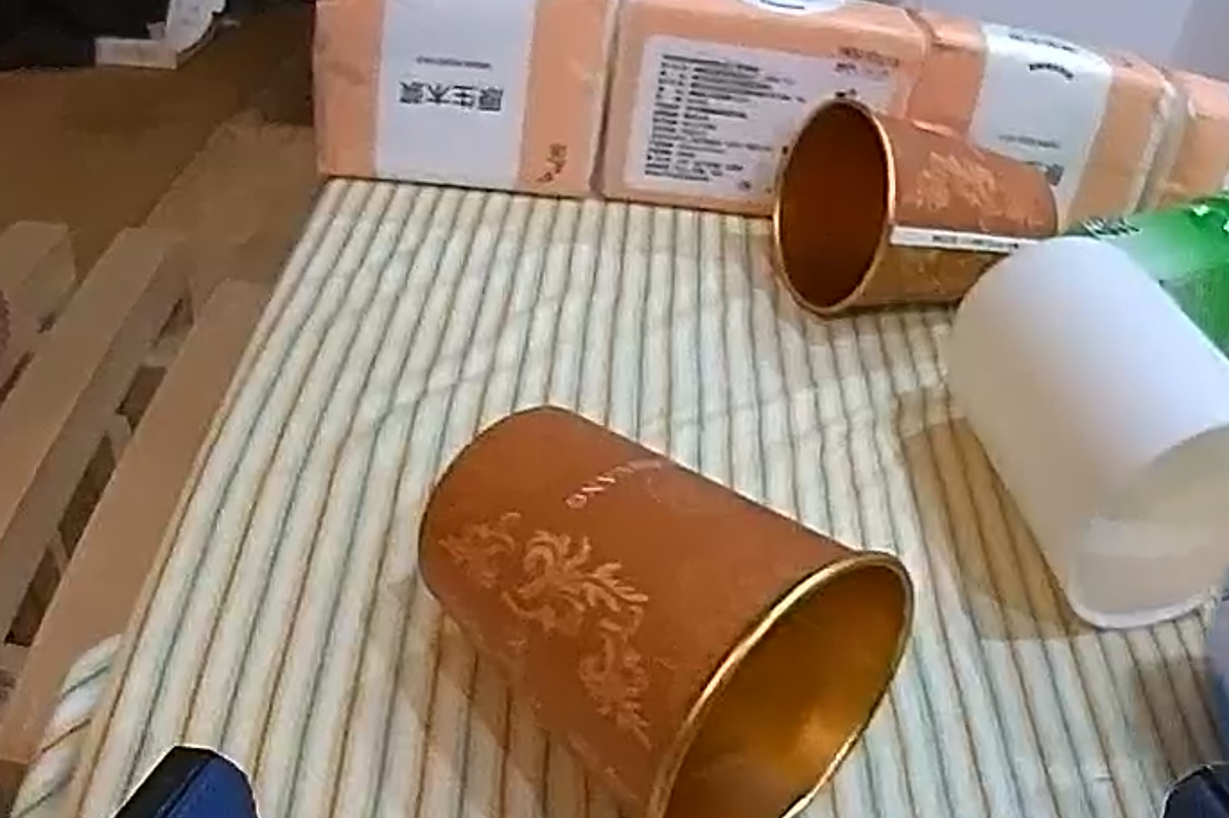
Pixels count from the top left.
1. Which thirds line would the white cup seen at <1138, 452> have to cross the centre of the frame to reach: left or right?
Left
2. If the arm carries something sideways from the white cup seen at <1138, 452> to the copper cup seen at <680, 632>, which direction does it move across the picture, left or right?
Left
